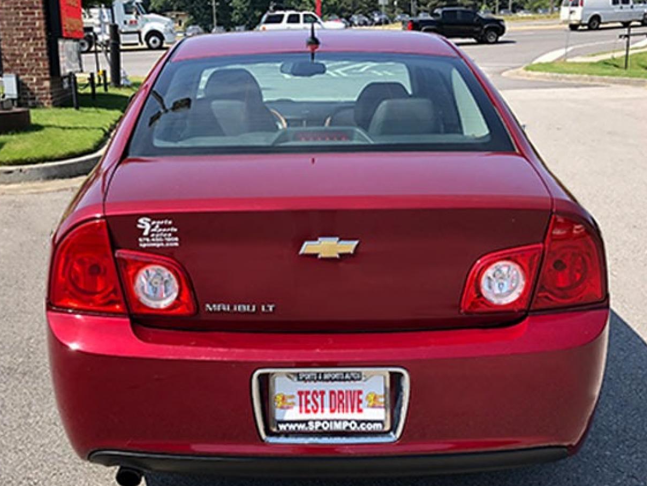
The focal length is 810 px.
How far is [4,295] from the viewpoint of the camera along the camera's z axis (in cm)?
512

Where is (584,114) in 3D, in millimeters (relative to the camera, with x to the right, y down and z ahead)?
(4613, -2273, 14297)

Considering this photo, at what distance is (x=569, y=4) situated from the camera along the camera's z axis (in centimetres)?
3634

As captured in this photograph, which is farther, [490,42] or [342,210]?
[490,42]

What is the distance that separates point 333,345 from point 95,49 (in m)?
19.0

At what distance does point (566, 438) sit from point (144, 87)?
2154mm

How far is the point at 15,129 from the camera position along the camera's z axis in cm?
1032

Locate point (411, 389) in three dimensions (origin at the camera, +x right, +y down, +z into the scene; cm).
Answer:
(25, 42, 233)

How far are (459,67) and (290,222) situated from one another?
5.10 feet

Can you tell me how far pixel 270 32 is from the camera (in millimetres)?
4114

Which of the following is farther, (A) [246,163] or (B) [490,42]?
(B) [490,42]

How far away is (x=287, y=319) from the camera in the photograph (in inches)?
93.8

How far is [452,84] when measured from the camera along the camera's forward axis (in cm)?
343

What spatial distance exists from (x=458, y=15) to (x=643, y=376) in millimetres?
40047

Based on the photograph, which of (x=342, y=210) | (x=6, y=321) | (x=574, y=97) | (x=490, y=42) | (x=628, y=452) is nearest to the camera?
(x=342, y=210)

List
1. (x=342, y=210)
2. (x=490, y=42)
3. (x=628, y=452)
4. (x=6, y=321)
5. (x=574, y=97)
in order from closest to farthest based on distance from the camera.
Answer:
(x=342, y=210)
(x=628, y=452)
(x=6, y=321)
(x=574, y=97)
(x=490, y=42)

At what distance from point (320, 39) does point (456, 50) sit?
2.07 feet

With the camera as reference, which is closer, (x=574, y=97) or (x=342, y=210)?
(x=342, y=210)

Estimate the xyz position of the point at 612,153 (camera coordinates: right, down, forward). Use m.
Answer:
(3.66, -1.13, 10.25)

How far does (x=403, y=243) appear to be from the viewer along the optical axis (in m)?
2.33

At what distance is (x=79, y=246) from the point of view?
2400mm

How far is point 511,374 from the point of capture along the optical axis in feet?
7.67

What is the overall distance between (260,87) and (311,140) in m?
0.75
